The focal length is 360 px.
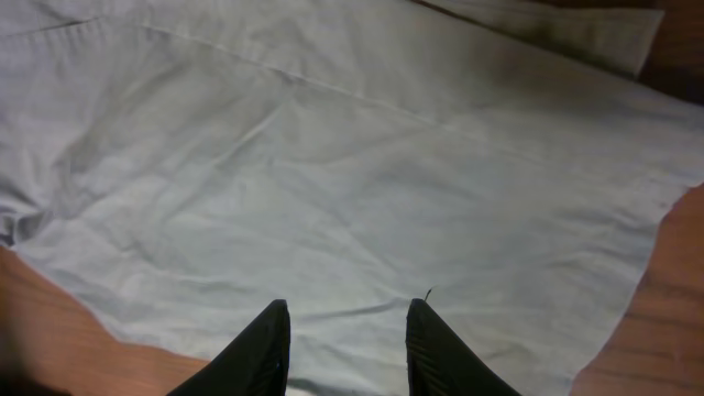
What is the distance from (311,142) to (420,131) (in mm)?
68

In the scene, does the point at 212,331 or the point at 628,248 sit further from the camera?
the point at 212,331

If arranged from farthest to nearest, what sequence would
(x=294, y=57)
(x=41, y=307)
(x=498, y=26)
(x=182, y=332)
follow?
(x=41, y=307), (x=182, y=332), (x=294, y=57), (x=498, y=26)

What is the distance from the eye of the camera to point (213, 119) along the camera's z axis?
0.243 metres

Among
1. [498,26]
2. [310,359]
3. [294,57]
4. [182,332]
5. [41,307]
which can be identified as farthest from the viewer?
[41,307]

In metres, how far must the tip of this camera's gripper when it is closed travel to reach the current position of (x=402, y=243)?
0.129

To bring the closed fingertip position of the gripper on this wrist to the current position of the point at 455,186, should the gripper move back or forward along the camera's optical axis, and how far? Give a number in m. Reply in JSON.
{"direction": "forward", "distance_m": 0.107}

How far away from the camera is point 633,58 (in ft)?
0.538

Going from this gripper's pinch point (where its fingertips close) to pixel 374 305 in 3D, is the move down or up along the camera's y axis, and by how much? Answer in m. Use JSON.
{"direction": "down", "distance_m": 0.037}

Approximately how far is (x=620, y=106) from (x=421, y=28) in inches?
4.12

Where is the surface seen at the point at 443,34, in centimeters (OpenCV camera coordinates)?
(5.0, -8.5, 18.7)

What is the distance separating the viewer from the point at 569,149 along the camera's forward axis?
0.180 meters

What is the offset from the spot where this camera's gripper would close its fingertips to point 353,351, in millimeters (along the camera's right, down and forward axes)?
(4, 73, 152)

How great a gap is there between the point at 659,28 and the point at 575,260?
11.5 cm

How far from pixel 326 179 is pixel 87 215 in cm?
22.7

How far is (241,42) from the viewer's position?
22.5cm

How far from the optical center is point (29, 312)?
0.369 meters

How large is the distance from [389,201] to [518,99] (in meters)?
0.089

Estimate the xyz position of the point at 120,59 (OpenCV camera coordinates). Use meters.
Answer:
(-0.167, -0.100, 0.258)

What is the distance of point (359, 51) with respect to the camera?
0.664 ft

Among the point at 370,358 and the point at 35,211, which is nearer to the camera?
the point at 370,358

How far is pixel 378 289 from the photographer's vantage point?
0.232 meters

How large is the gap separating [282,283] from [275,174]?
0.258 feet

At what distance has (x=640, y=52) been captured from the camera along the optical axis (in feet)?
0.533

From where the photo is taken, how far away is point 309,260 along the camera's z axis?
24.3 centimetres

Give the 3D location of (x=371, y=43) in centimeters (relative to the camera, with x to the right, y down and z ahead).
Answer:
(1.3, -8.6, 20.0)

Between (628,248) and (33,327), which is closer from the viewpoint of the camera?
(628,248)
